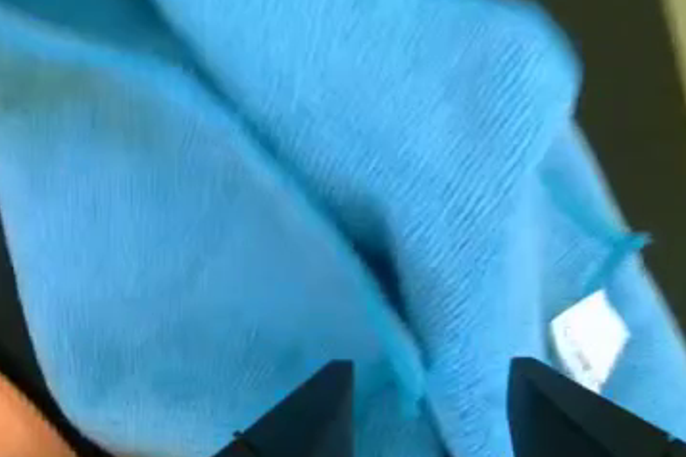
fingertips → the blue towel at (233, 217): 5.9 cm
